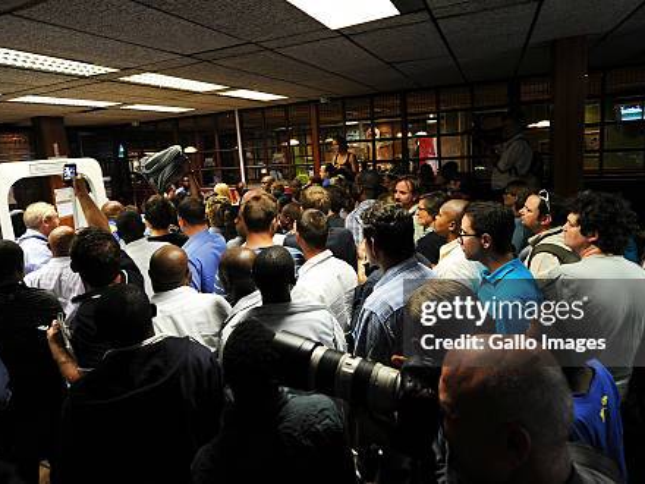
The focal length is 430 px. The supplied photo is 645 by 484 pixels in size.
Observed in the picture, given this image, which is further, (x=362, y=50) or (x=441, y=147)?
(x=441, y=147)

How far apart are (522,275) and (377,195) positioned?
247 cm

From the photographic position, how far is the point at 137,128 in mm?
10088

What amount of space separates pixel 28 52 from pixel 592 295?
12.8ft

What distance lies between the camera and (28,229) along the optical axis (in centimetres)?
309

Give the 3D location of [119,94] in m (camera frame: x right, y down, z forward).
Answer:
(-2.56, -1.86, 5.39)

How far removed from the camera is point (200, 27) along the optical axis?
9.29ft

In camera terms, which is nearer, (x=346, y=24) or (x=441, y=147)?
(x=346, y=24)

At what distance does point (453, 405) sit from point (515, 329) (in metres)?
1.08

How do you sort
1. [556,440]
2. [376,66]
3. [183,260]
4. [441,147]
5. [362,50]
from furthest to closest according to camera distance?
1. [441,147]
2. [376,66]
3. [362,50]
4. [183,260]
5. [556,440]

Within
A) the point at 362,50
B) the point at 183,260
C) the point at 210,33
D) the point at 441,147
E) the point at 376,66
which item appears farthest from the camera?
the point at 441,147

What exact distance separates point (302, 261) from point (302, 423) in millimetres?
1792

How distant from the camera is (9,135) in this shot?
8.36m

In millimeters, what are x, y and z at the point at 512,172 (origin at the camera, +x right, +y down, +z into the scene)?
(2123, -777, 4769)

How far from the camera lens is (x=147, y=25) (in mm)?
2721

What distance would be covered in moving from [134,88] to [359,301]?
432 cm

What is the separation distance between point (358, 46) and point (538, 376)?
355 cm

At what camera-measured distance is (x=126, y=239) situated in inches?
116

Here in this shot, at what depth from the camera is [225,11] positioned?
2.55m

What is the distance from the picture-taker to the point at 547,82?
639 cm

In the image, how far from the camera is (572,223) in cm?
211

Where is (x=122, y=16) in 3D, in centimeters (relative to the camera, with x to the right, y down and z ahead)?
(-118, -133, 253)
